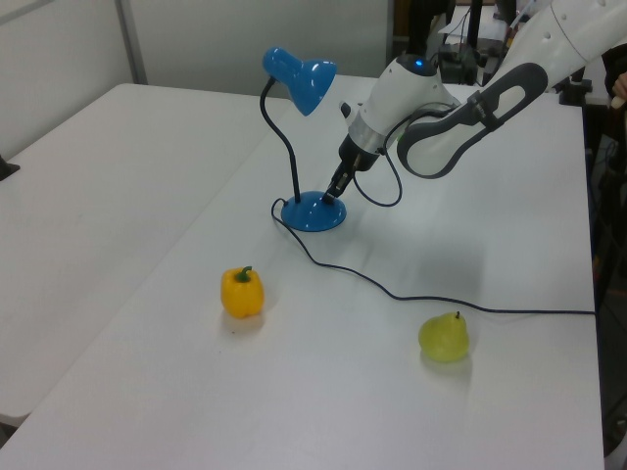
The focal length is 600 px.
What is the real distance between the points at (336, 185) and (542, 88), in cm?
41.2
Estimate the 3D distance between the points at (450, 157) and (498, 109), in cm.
10.6
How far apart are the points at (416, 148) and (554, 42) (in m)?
0.251
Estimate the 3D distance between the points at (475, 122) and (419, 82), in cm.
12.6
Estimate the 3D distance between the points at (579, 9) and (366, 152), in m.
0.424
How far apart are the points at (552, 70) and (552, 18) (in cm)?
7.5
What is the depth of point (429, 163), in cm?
97.6
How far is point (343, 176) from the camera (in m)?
1.155
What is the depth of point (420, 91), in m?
1.007
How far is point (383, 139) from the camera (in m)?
1.079
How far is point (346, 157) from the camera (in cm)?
113.4
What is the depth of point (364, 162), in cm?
112.8
